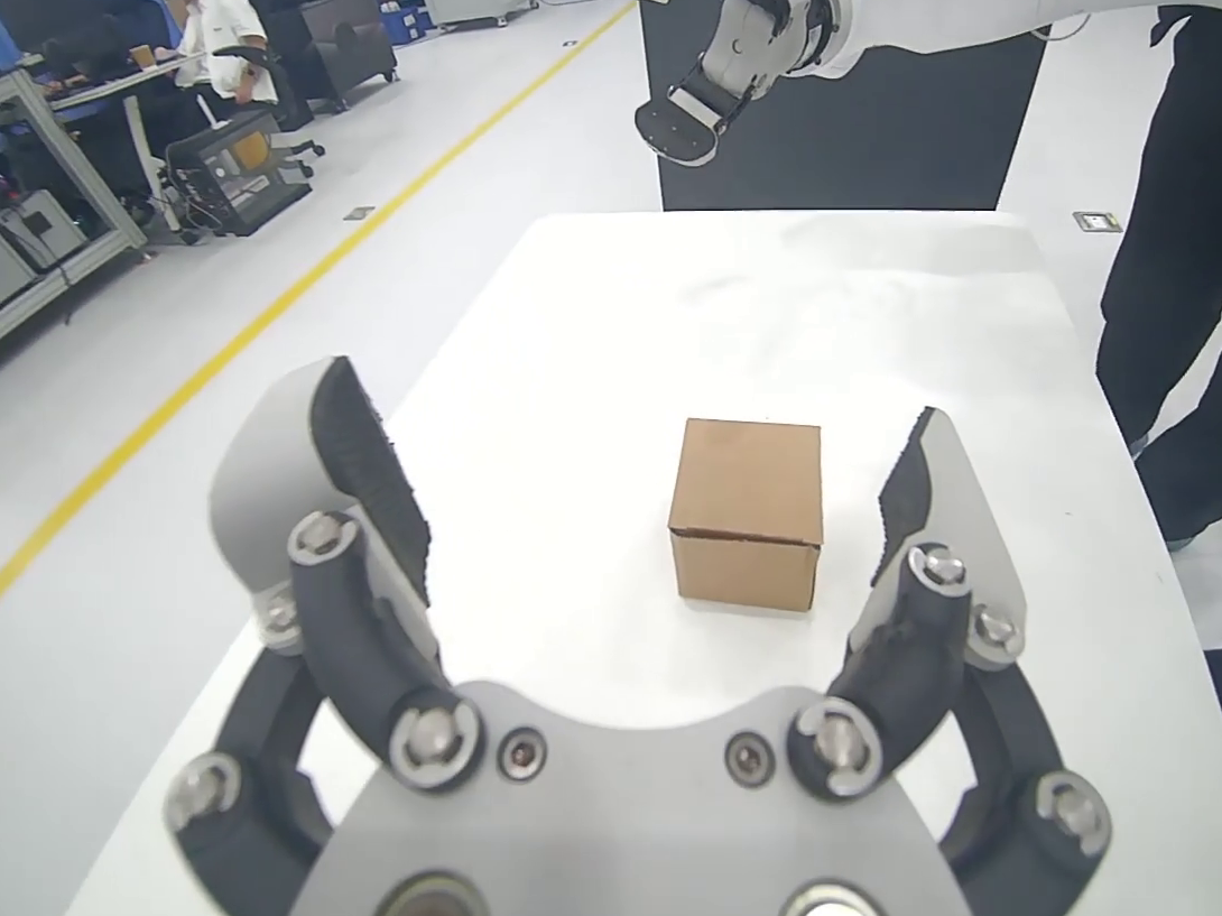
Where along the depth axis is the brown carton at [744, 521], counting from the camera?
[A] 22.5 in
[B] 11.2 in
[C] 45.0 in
B
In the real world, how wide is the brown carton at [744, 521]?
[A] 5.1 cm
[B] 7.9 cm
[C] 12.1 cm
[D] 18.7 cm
B
